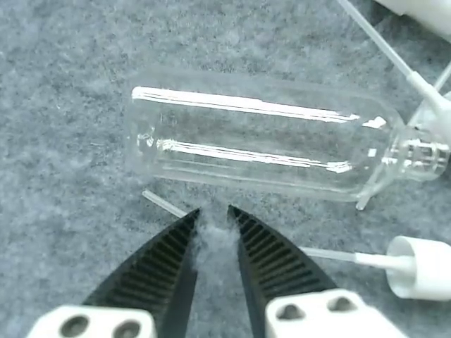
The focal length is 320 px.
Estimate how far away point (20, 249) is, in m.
0.141
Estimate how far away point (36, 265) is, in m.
0.140
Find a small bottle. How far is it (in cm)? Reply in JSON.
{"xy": [232, 130], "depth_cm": 13.8}
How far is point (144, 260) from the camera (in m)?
0.101
